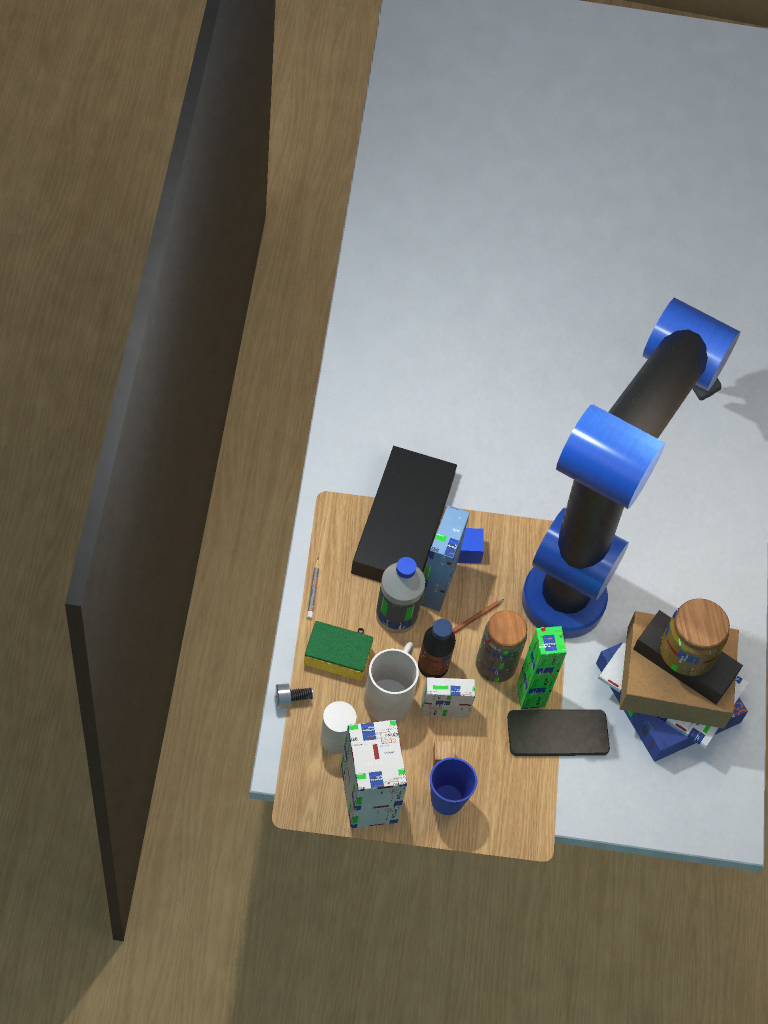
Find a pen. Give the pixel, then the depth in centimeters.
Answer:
(477, 616), 290.9 centimeters

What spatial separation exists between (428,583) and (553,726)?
293 millimetres

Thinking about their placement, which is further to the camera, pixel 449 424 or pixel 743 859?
pixel 449 424

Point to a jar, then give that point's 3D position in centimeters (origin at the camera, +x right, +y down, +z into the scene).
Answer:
(501, 646), at (17.7, 20.3, 275.4)

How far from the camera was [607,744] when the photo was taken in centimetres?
281.5

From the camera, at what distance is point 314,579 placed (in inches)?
114.78

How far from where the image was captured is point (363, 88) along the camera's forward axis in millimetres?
4568

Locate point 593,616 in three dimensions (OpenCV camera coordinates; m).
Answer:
(0.332, 0.166, 2.895)

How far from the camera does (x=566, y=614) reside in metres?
2.893

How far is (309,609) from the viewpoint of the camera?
2888 millimetres

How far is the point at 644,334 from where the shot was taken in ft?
10.586

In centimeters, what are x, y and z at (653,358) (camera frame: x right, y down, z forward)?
(39.3, -22.4, 266.5)

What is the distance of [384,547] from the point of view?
291.6 centimetres

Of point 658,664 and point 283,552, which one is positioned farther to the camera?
point 283,552

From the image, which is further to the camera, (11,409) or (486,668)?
(11,409)

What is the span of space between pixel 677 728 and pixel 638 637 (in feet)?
0.496

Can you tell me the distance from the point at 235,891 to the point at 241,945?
10.6 centimetres

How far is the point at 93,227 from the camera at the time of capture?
14.038 ft

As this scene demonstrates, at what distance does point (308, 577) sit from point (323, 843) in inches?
33.24
